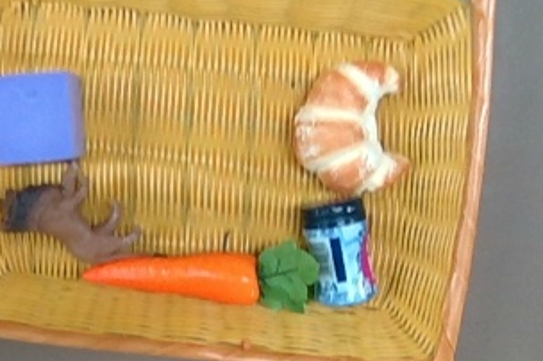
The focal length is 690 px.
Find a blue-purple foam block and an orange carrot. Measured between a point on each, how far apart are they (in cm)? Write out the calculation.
Blue-purple foam block: pixel (31, 106), depth ≈ 48.9 cm
Orange carrot: pixel (222, 276), depth ≈ 54.0 cm
Offset in the image plane ≈ 18.3 cm
Depth offset = 54.0 - 48.9 = 5.1 cm
Distance = √(offset in the image plane² + depth offset²) = √(18.3² + 5.1²) = 19.0 cm
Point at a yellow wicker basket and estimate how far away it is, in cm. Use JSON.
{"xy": [199, 50], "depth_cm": 53.4}
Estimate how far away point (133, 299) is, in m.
0.555
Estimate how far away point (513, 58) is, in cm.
52.6
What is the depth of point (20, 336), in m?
0.519
